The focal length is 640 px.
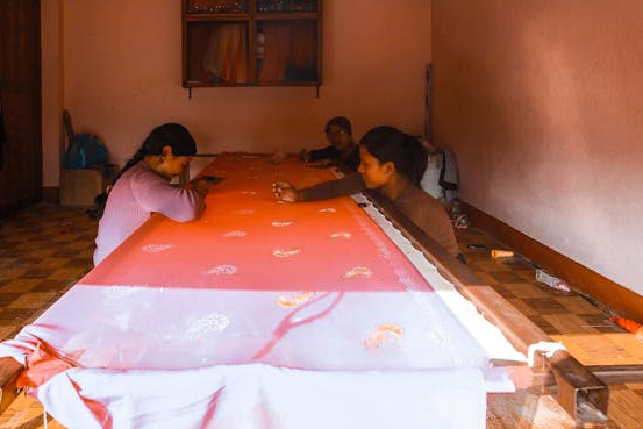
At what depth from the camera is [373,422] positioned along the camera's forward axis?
929 mm

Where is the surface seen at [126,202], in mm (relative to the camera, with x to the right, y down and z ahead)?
(-663, -40, 2182)

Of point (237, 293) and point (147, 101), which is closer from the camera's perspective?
point (237, 293)

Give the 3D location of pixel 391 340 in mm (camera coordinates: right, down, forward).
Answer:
(123, 221, 1122)

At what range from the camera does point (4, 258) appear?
13.7ft

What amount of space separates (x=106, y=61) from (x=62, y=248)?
2.73 m

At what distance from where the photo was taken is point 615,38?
3099mm

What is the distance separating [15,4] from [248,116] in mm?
2332

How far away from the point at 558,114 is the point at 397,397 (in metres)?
3.24

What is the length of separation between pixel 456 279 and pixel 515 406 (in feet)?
3.29

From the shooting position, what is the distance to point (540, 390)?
1.02m

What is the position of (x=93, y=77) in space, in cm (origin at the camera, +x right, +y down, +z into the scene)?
(-233, -140, 657)

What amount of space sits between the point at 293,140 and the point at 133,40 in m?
1.91

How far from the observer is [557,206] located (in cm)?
381

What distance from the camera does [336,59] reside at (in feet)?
21.6

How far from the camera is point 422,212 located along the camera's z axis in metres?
2.50

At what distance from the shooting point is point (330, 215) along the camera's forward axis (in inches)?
87.9

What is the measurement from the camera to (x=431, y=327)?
1167mm

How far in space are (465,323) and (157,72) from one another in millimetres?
5972

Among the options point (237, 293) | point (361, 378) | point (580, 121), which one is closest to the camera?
point (361, 378)

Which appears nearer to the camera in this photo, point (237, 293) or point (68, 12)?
point (237, 293)

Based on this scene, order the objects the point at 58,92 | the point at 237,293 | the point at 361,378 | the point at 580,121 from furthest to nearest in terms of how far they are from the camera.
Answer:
the point at 58,92, the point at 580,121, the point at 237,293, the point at 361,378

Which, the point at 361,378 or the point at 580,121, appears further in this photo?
the point at 580,121
